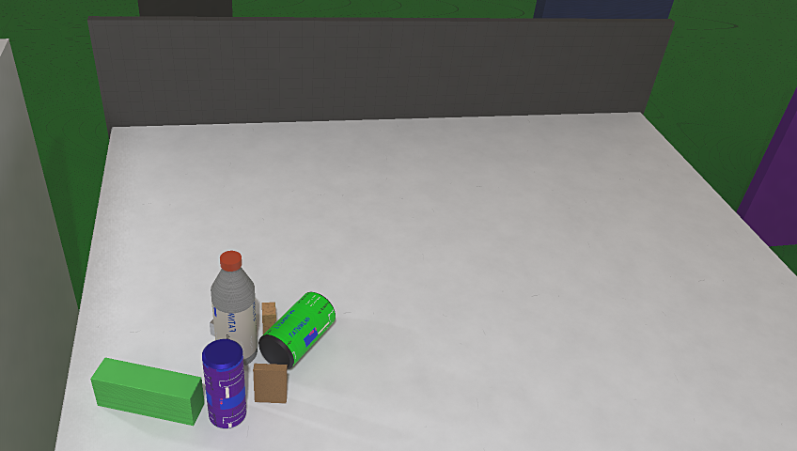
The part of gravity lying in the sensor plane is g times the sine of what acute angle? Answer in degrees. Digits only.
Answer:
52
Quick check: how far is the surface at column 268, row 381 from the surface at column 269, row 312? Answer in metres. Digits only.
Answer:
0.14
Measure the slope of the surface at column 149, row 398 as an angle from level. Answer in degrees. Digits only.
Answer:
90
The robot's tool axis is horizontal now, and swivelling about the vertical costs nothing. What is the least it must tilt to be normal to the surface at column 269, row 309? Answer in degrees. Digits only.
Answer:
89
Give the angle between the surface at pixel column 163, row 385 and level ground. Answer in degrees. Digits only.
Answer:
0
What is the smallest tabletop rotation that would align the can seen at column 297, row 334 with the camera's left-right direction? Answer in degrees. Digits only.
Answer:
61
